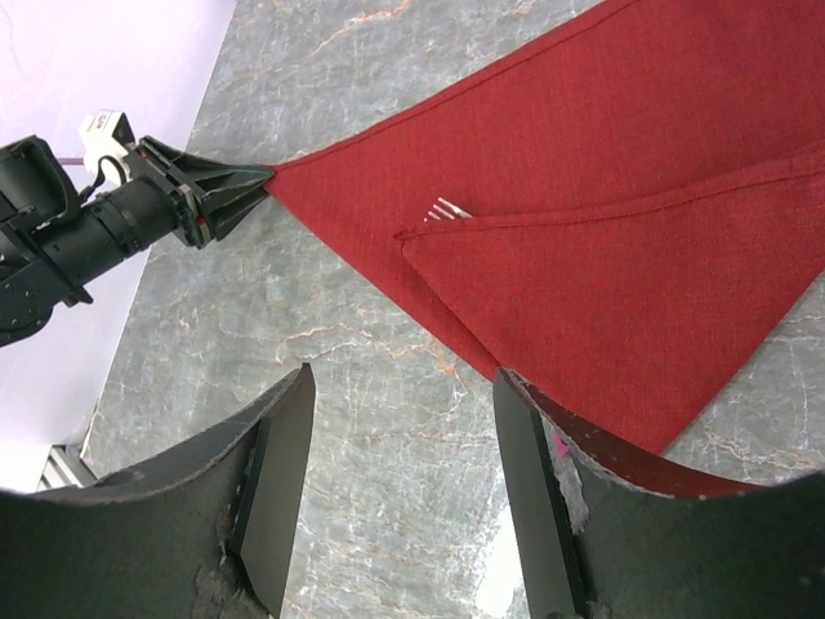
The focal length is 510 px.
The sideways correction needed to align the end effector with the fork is 31 mm right.
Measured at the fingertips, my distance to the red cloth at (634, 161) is 249 mm.
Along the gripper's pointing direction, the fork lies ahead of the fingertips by 233 mm.
